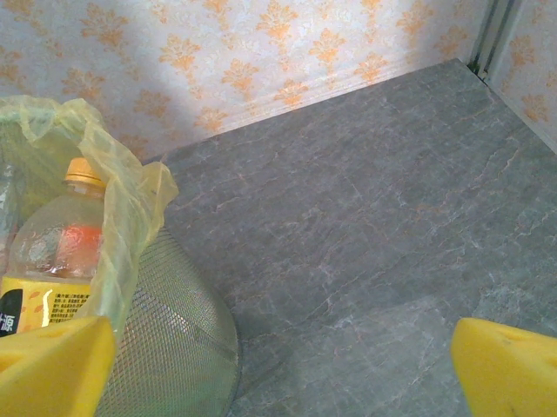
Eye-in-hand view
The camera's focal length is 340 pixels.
Input: Calculate the gripper-frame translation, excluding approach, that aligns the gripper with the yellow bag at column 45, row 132. [centimeters]
Output: Left: 15.7 cm, up: 1.9 cm.
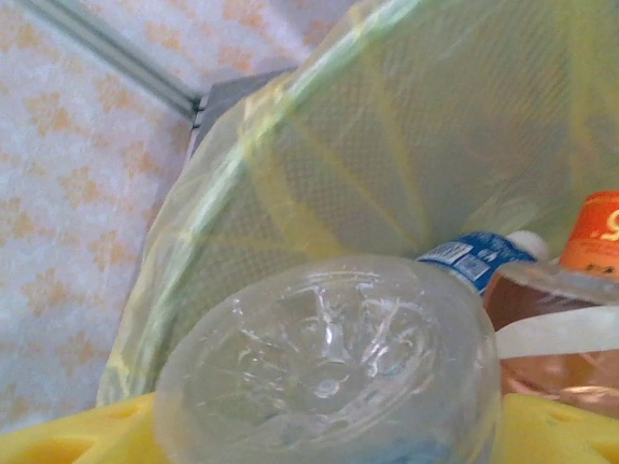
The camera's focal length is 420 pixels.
Input: Calculate the gripper-frame translation, excluding approach, that aligns the gripper with the yellow bag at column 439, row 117. [centimeters]
Output: Right: 3.5 cm, up: 5.1 cm.
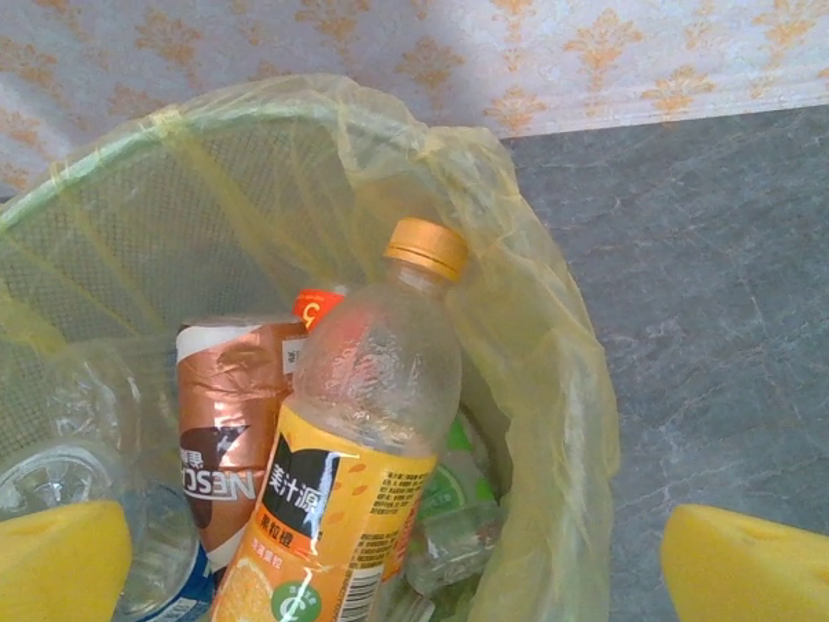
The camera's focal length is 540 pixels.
Input: Calculate the gripper-frame translation, excluding approach, that aligns the gripper with the yellow bag at column 245, row 193. [centimeters]
Output: Left: 7.1 cm, up: 1.7 cm.
